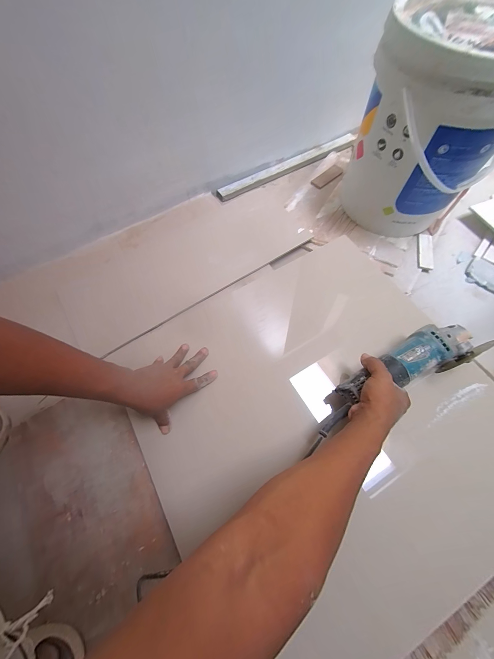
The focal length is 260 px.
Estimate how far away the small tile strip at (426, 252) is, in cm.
64.0
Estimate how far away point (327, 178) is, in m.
0.77
